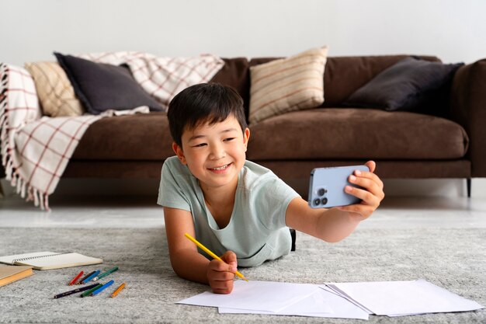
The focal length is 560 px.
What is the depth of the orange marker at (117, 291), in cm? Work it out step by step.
Edges: (110, 297), (125, 283)
Physical span across the line of sight ~ 4.8 cm
Apparent span = sqrt((125 - 110)**2 + (297 - 283)**2) = 21 px
Distance = focal length * physical span / apparent span = 560 * 4.8 / 21 = 128.0 cm
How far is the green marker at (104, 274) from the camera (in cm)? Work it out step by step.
Edges: (92, 280), (118, 267)
Physical span across the line of sight ~ 7.6 cm
Apparent span = sqrt((118 - 92)**2 + (280 - 267)**2) = 29 px
Distance = focal length * physical span / apparent span = 560 * 7.6 / 29 = 146.8 cm
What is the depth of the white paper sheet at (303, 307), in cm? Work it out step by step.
Edges: (218, 307), (368, 314)
Physical span across the line of sight ~ 31.1 cm
Apparent span = sqrt((368 - 218)**2 + (314 - 307)**2) = 150 px
Distance = focal length * physical span / apparent span = 560 * 31.1 / 150 = 116.1 cm
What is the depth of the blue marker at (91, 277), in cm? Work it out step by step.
Edges: (82, 283), (99, 270)
Physical span across the line of sight ~ 5.7 cm
Apparent span = sqrt((99 - 82)**2 + (283 - 270)**2) = 21 px
Distance = focal length * physical span / apparent span = 560 * 5.7 / 21 = 152.0 cm
